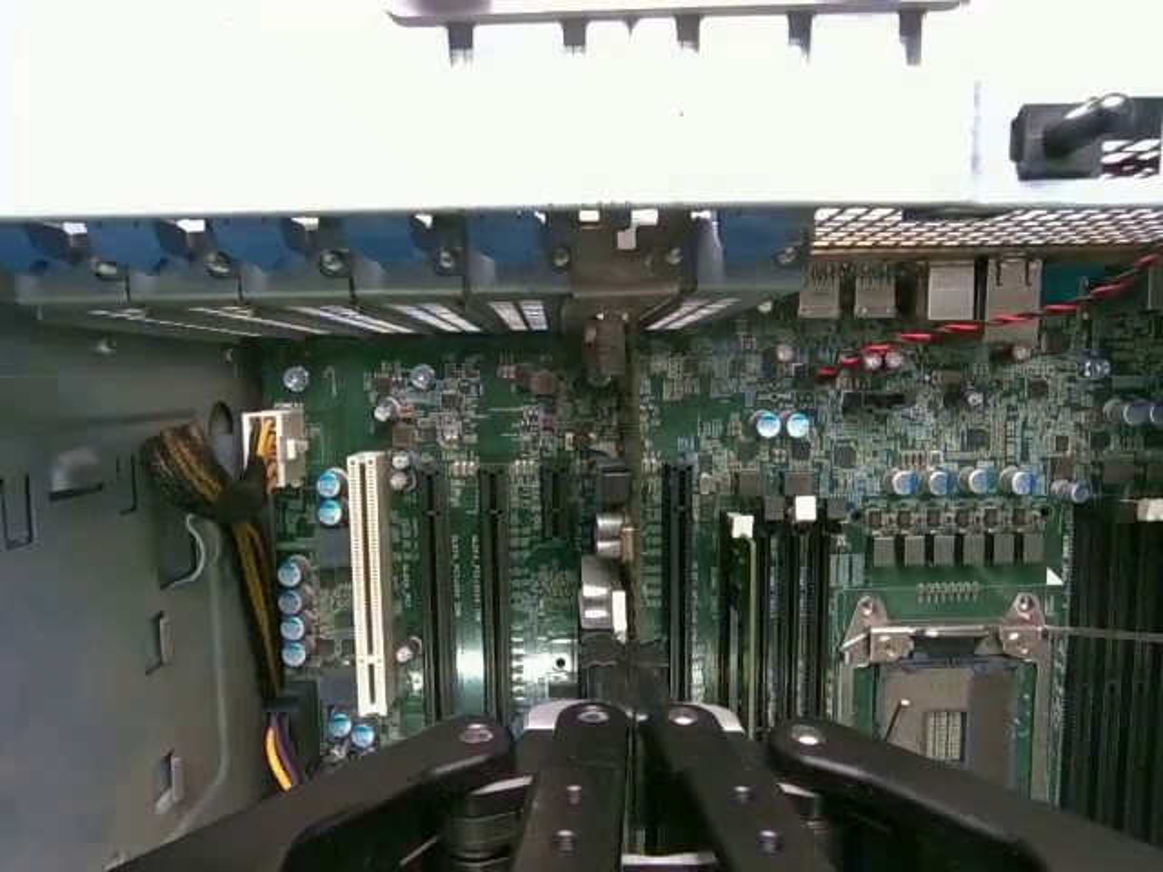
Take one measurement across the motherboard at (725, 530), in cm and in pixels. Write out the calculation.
Real span ~ 28.2 cm
Edges: (274, 508), (1091, 549)
Apparent span = sqrt((1091 - 274)**2 + (549 - 508)**2) = 818 px
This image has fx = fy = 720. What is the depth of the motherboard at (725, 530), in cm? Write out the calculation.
Distance from the camera = focal length * real span / apparent span = 720 * 28.2 / 818 = 24.8 cm
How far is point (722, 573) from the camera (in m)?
0.244
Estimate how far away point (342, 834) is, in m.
0.083
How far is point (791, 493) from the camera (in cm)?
23.9
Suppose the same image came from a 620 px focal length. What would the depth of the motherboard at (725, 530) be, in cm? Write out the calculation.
Distance from the camera = focal length * real span / apparent span = 620 * 28.2 / 818 = 21.4 cm
